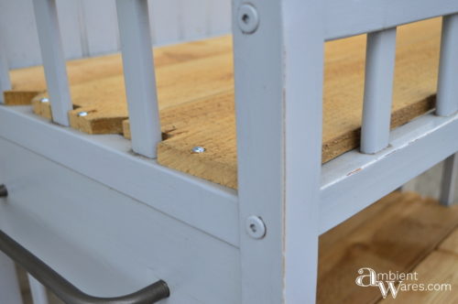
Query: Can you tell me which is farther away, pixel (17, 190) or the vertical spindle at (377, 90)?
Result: Pixel (17, 190).
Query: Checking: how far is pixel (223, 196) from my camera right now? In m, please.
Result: Approx. 0.564 meters.
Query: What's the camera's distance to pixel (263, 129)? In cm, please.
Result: Approx. 50.9 centimeters.
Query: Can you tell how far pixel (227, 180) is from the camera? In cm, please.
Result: Approx. 57.6 centimeters.
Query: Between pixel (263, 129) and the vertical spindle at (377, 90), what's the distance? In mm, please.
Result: Approx. 132 millimeters.
